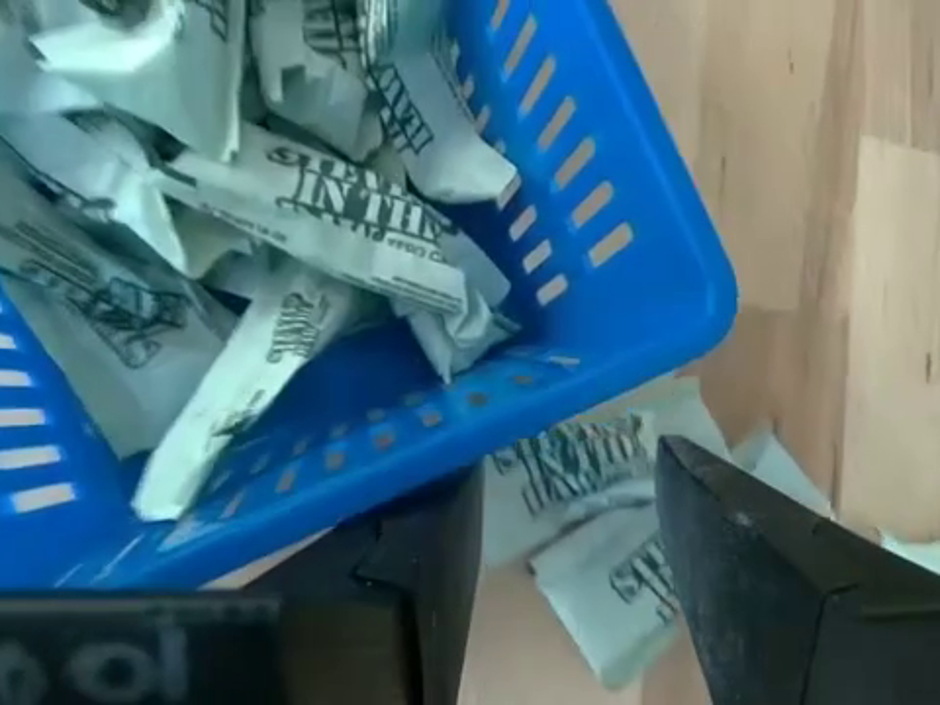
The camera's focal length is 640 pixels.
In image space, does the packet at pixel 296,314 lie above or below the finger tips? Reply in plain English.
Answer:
In the photo, the packet at pixel 296,314 is above the finger tips.
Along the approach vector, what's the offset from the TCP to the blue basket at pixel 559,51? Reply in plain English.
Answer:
0.6 cm from the fingertips.
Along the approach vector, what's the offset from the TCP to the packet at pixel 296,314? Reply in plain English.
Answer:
0.9 cm from the fingertips.
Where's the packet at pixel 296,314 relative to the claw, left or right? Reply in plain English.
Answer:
Left for the packet at pixel 296,314.
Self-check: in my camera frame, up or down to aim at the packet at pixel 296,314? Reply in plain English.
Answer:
Go up.
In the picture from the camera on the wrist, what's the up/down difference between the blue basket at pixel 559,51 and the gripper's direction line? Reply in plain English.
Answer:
Just 6.6 cm up.
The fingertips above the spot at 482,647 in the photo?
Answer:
Yes.
